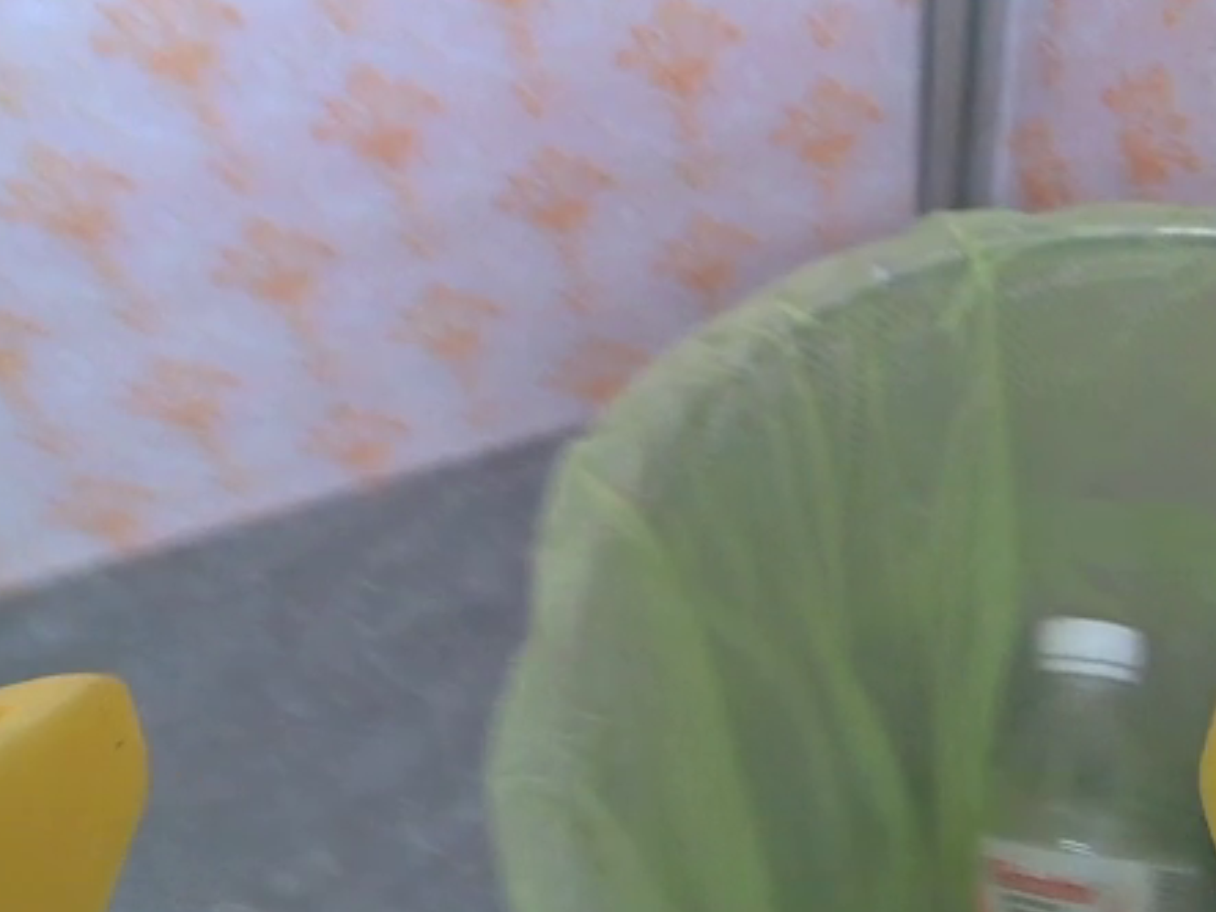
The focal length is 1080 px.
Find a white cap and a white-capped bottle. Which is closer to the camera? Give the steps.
White cap: at (1077, 646), depth ≈ 35.5 cm
White-capped bottle: at (1082, 902), depth ≈ 31.1 cm
Compare the depths: 31.1 < 35.5
Answer: white-capped bottle
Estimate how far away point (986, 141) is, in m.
0.54
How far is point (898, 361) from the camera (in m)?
0.28
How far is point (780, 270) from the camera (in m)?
0.60
